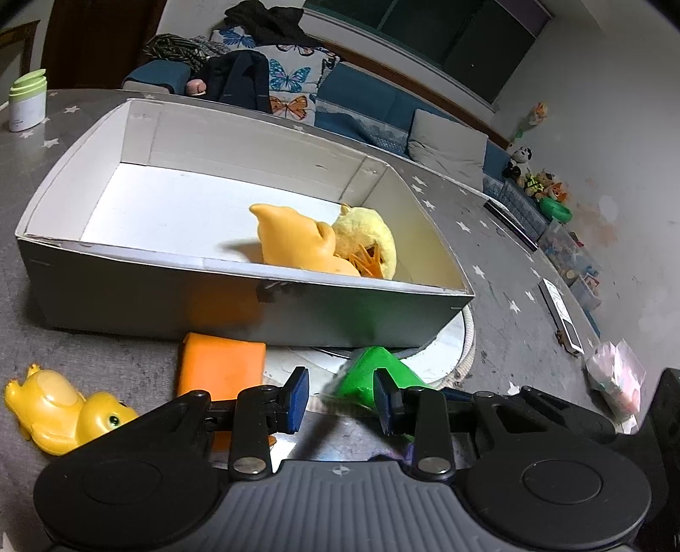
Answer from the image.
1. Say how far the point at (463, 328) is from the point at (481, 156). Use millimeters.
2017 millimetres
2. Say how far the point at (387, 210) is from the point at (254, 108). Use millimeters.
1104 millimetres
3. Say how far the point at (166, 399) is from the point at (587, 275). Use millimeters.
2072 millimetres
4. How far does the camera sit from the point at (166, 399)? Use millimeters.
142 millimetres
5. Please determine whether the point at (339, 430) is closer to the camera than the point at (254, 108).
yes
